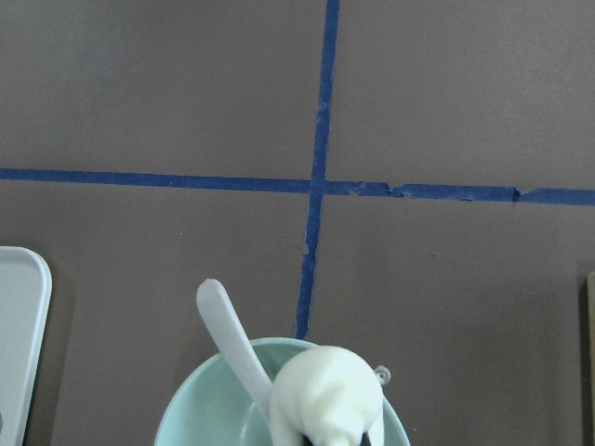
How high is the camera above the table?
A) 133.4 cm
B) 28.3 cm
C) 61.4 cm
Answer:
B)
